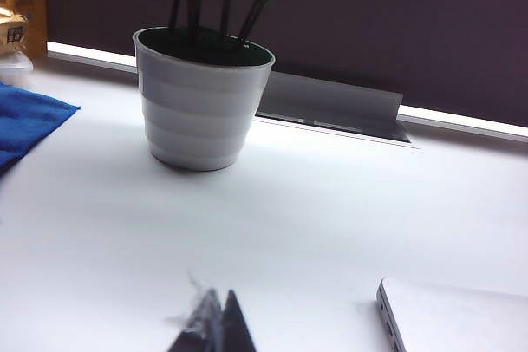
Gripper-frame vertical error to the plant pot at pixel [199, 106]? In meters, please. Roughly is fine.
down: 0.07 meters
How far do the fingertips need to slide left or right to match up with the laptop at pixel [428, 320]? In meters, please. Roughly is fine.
right: 0.13 meters
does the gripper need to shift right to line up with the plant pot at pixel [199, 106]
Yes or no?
no
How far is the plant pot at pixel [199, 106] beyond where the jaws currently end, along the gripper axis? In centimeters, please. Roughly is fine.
30 centimeters
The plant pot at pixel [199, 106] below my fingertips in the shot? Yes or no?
no
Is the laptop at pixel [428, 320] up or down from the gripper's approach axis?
down
